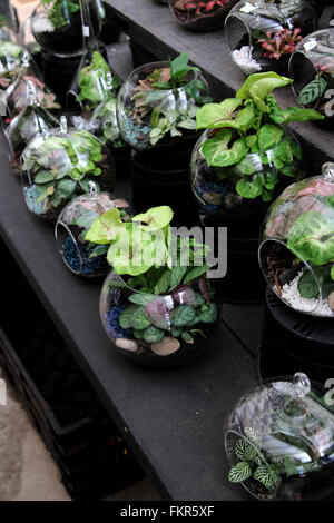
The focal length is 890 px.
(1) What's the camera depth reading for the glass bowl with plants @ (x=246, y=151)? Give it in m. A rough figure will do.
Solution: 1.2m
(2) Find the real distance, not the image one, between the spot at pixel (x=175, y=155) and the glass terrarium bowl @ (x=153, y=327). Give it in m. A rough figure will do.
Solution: 0.4m
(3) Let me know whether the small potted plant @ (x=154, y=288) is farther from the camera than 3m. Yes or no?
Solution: no
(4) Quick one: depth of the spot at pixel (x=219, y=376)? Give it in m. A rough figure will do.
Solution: 1.3m
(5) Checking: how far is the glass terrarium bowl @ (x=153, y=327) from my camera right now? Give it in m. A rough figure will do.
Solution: 1.2m
